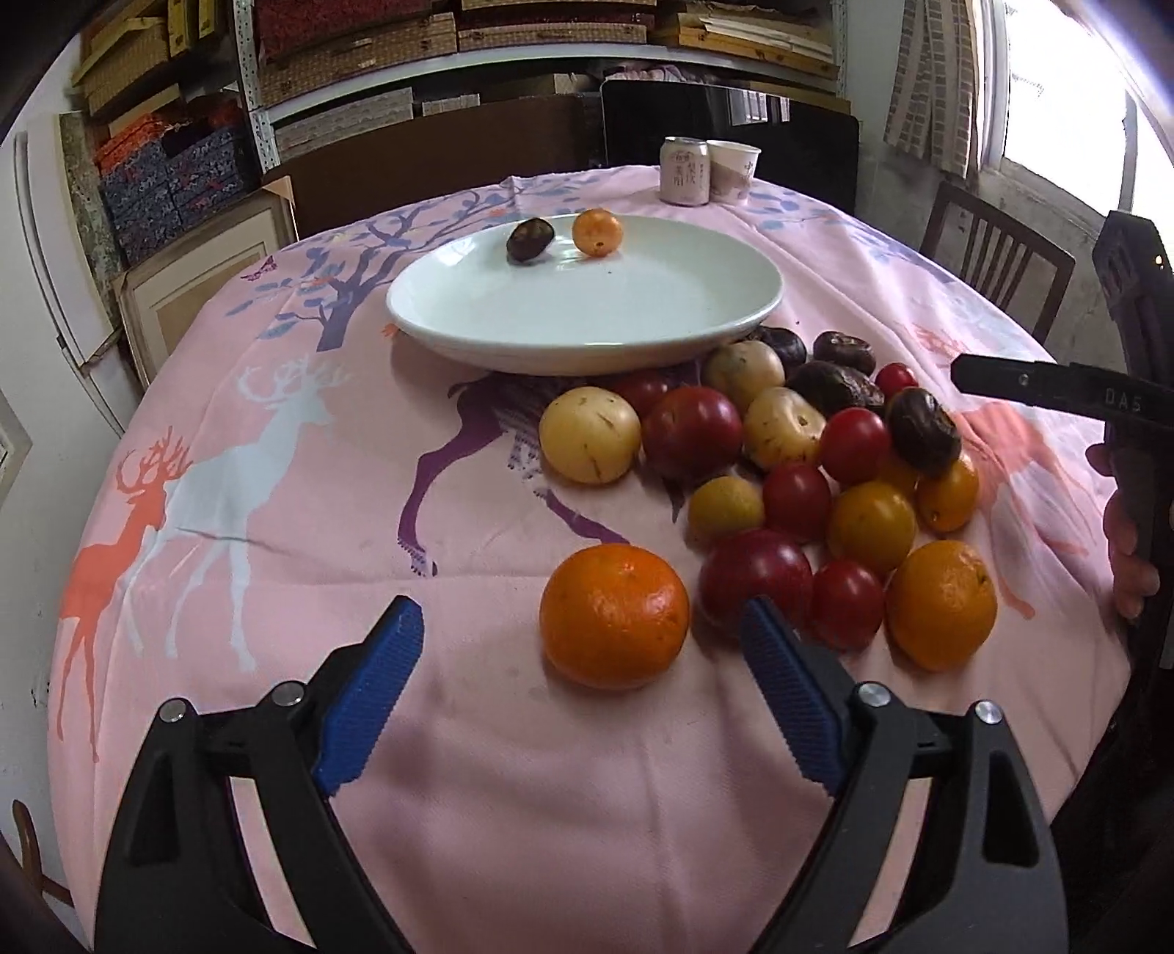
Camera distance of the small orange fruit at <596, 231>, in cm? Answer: 31.4cm
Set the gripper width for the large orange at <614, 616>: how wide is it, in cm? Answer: 4.3cm
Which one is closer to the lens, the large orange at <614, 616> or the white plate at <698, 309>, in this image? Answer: the large orange
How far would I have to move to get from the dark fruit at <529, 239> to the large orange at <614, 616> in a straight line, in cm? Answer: 31.1cm
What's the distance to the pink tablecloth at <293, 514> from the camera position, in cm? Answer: 18.5cm
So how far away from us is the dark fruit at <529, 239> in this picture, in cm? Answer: 32.0cm
